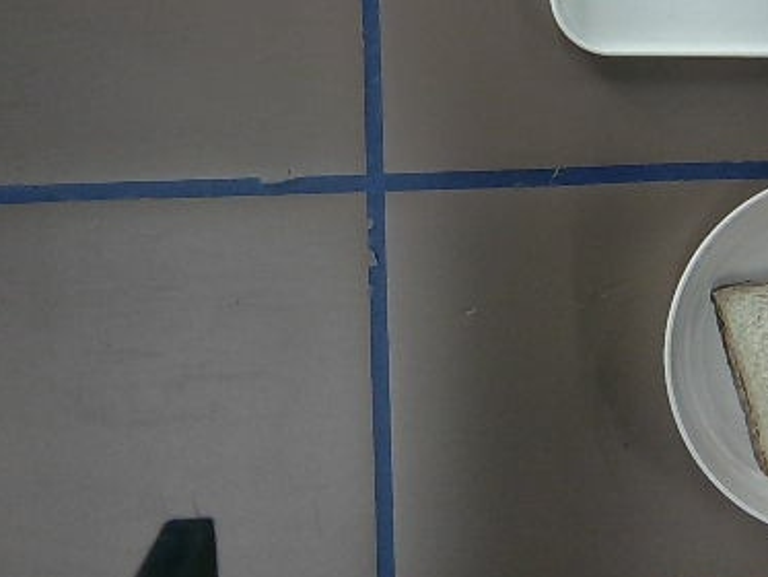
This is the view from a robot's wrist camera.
Seen from the wrist camera, should the robot steer its gripper right or left to retreat from the bread located at (760, 314)?
left
Gripper's leading side when heading for the bread located at (760, 314), camera view: right or left?
right
